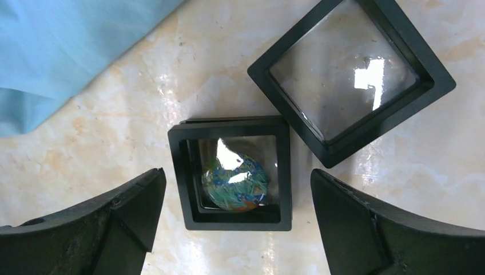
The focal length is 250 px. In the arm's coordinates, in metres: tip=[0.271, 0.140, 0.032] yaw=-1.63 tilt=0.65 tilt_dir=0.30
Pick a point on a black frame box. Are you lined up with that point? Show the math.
Black frame box: pixel (184, 172)
Spot straight below the gripper: (237, 171)
Offset right in the image ≈ -0.034 m
Offset up in the image ≈ -0.004 m
Image right, in the arm's axes = (cos(yaw), sin(yaw)) = (cos(-1.63), sin(-1.63)) = (-0.059, -0.998)
Image up, in the arm's axes = (-sin(yaw), cos(yaw)) = (0.998, -0.059)
Move = offset right × image right + offset up × image up = -0.034 × (-0.059, -0.998) + (-0.004) × (0.998, -0.059) = (-0.002, 0.034) m
Target = tip + move = (0.271, 0.140) + (-0.002, 0.034) = (0.269, 0.174) m
Distance to move = √((-0.002)² + 0.034²) = 0.034 m
Lined up (within 0.02 m)? 0.034 ≥ 0.02, so no
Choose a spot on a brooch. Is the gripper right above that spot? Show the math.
Brooch: pixel (236, 183)
Spot straight below the gripper: (237, 171)
Offset right in the image ≈ 0.000 m
Offset up in the image ≈ -0.008 m
Image right, in the arm's axes = (cos(yaw), sin(yaw)) = (cos(-1.63), sin(-1.63)) = (-0.059, -0.998)
Image up, in the arm's axes = (-sin(yaw), cos(yaw)) = (0.998, -0.059)
Move = offset right × image right + offset up × image up = 0.000 × (-0.059, -0.998) + (-0.008) × (0.998, -0.059) = (-0.008, 0.000) m
Target = tip + move = (0.271, 0.140) + (-0.008, 0.000) = (0.263, 0.140) m
Distance to move = √((-0.008)² + 0.000²) = 0.008 m
Lined up (within 0.02 m)? 0.008 < 0.02, so yes
